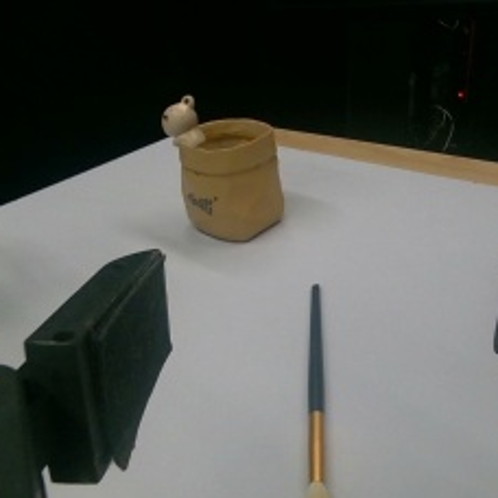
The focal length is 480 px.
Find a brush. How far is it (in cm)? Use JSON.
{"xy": [317, 492], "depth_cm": 18.5}
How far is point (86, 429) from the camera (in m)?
0.07
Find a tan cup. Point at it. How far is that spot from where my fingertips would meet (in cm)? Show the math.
Where the fingertips would meet: at (329, 289), depth ~ 11.2 cm
Tan cup: at (230, 169), depth ~ 34.2 cm
Ahead = object depth - fingertip depth = 34.2 - 11.2 = 23.0 cm
Right of the fingertips ~ -5.3 cm
Down from the fingertips ~ -7.3 cm
Straight-line distance = sqrt(ahead**2 + right**2 + down**2) = sqrt(23.0**2 + (-5.3)**2 + (-7.3)**2) = 24.7 cm
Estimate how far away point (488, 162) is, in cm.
49.9
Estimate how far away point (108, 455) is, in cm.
7.7
